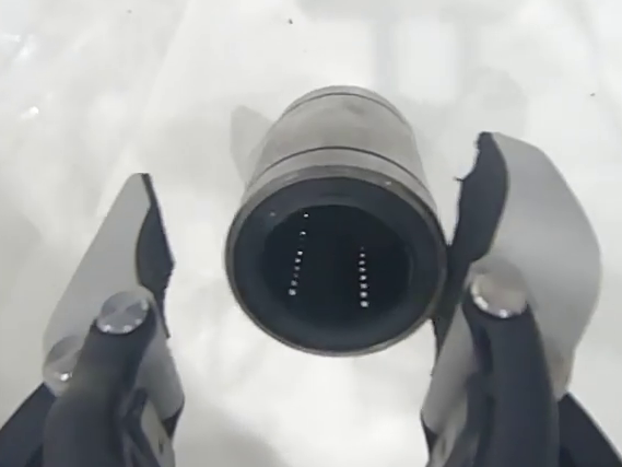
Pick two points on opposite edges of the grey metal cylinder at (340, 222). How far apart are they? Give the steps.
Real size: about 4.7 cm
Endpoints: (224, 257), (430, 196)
Size in pixels = sqrt((430 - 224)^2 + (257 - 196)^2) = 215 px
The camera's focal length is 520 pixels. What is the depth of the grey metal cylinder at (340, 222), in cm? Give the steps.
Distance from the camera = focal length * real size / size in pixels = 520 * 4.7 / 215 = 11.4 cm
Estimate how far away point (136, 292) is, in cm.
9.1
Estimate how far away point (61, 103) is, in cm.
18.6
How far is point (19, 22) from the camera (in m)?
0.174
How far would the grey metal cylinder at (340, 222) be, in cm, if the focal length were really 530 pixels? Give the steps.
Distance from the camera = focal length * real size / size in pixels = 530 * 4.7 / 215 = 11.6 cm
